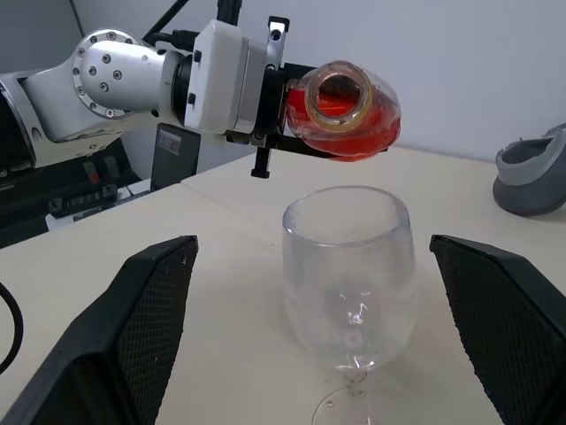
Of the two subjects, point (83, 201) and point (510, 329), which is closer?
point (510, 329)

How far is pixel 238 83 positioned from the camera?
0.175 m

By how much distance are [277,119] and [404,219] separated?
9.4 centimetres

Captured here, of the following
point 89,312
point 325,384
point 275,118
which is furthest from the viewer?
point 325,384

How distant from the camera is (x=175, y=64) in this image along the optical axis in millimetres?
209

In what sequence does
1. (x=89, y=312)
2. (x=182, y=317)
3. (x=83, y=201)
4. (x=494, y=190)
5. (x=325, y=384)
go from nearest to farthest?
(x=89, y=312) < (x=182, y=317) < (x=325, y=384) < (x=494, y=190) < (x=83, y=201)

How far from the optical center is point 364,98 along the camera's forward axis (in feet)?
0.497

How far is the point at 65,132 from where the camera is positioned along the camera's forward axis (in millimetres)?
230

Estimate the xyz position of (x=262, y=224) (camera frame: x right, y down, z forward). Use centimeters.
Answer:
(-2.3, 1.6, 51.6)

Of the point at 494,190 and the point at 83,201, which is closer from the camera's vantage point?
the point at 494,190

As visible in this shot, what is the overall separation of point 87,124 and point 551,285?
25.2cm

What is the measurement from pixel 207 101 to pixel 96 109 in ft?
0.325

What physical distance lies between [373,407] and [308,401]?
0.160 feet

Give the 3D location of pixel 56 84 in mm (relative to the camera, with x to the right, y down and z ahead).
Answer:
(-141, -83, 219)

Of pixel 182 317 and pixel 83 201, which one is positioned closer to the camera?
pixel 182 317

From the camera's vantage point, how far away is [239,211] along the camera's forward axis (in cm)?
56.8

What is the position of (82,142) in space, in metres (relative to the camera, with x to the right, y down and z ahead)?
(-0.139, -0.051, 0.246)

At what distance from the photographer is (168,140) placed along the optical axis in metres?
0.979

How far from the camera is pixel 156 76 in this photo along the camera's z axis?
0.210m

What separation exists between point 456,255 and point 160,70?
0.194 metres

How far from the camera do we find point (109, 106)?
22.4cm

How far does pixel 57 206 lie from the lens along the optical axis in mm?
1028

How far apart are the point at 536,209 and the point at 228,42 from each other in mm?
418
